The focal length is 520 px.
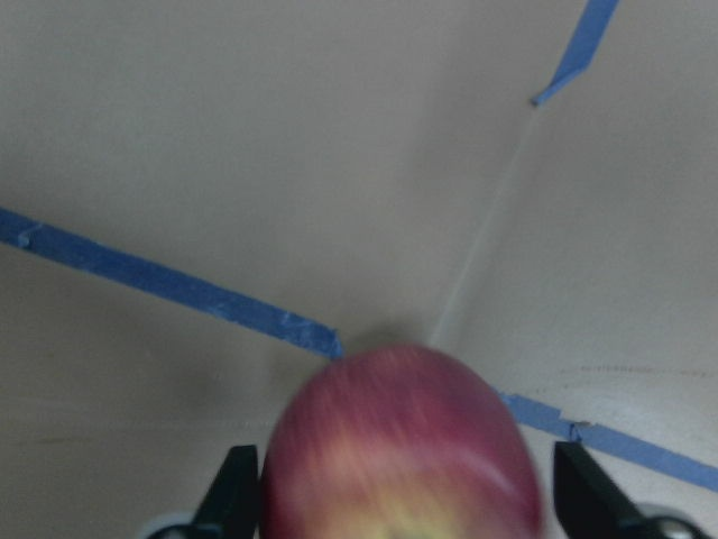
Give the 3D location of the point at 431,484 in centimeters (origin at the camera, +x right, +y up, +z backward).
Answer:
(1.7, -5.1, -12.5)

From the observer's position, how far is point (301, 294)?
0.174 meters

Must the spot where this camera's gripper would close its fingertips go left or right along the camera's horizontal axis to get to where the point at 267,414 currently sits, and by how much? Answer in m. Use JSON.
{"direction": "left", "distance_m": 0.045}

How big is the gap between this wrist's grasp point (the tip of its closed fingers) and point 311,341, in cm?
4.8

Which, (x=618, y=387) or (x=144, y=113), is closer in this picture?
(x=144, y=113)

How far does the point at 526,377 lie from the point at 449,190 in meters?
0.076

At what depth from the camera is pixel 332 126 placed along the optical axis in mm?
165

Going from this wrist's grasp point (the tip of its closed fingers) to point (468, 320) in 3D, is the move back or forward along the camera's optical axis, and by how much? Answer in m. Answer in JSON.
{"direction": "forward", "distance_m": 0.024}

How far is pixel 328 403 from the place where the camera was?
0.446 feet

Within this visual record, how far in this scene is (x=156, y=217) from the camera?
16.3cm

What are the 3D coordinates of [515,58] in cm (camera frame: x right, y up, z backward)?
(5.0, 6.9, -17.0)

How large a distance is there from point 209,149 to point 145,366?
7.3 centimetres

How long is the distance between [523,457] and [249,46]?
0.144 metres

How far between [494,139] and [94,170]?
127 millimetres

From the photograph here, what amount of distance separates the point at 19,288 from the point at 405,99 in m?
0.134

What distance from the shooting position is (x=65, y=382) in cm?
16.8

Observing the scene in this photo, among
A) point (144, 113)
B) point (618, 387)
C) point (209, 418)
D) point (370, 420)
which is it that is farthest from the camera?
point (618, 387)

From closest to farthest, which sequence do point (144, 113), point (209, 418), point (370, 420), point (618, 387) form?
point (370, 420) < point (144, 113) < point (209, 418) < point (618, 387)

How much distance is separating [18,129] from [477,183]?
142 millimetres

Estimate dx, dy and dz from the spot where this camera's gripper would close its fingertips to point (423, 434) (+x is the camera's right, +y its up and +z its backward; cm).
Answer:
(0.2, 1.8, 3.5)

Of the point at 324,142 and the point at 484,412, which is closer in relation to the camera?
the point at 484,412

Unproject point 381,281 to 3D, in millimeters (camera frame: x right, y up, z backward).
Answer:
(7, -3, -177)

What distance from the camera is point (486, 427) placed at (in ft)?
0.442

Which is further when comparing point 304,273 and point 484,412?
point 304,273

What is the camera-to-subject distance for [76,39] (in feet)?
0.492

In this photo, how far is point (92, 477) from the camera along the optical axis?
0.574 feet

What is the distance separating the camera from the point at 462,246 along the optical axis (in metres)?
0.179
